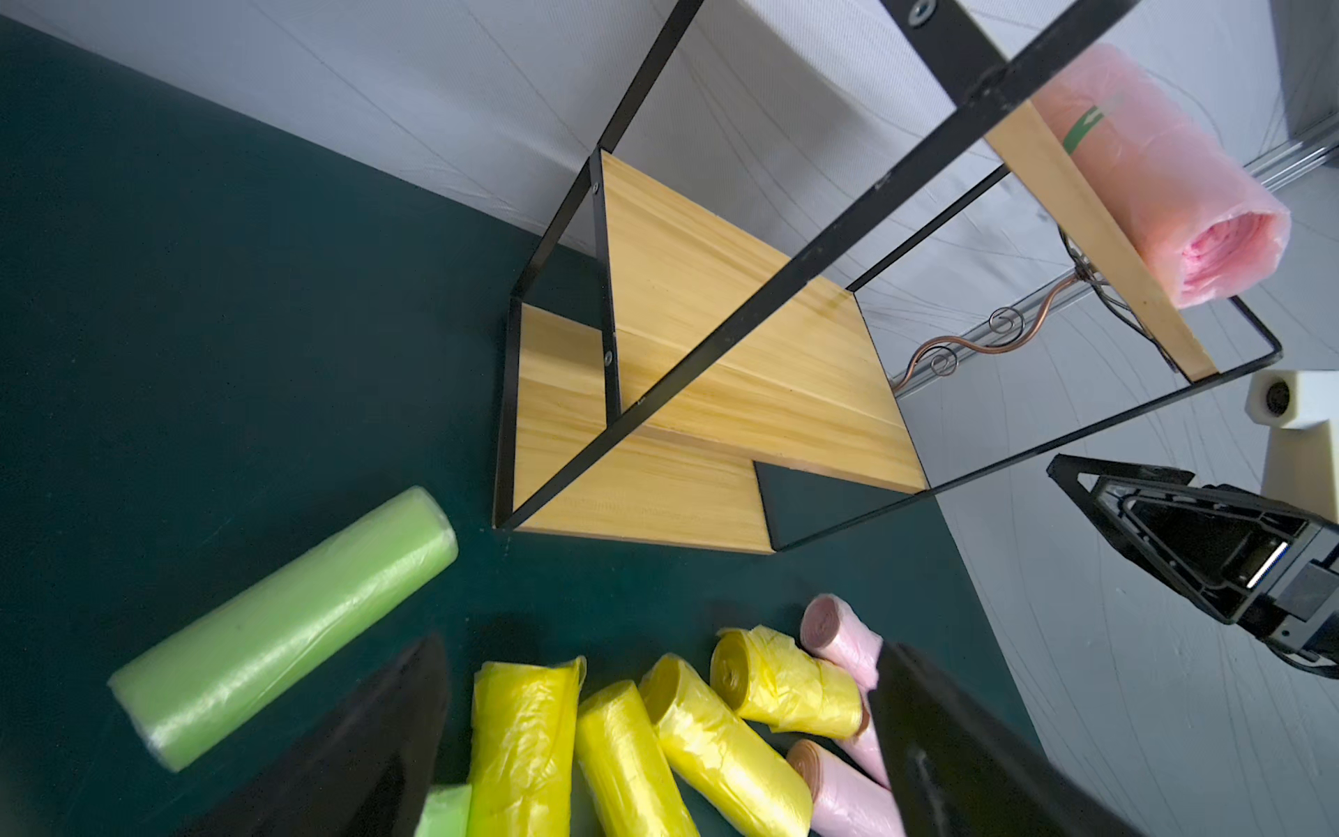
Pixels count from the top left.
- Going straight to the light green roll at pixel (206, 678) from the outermost yellow roll at pixel (718, 754), does the wrist move toward the image's left or right side?
- Left
- A guess about which side of the pink roll at pixel (1206, 228) the light green roll at pixel (206, 678) is on turned out incorrect. Which side was guessed, left or right?
- Right
- If a depth image from this camera shows near things brighter, would the light green roll at pixel (206, 678) appear brighter than the outermost yellow roll at pixel (718, 754)?
- Yes
- Does the pink roll at pixel (1206, 228) come after or before the image centre in a left-to-right scan?
- After
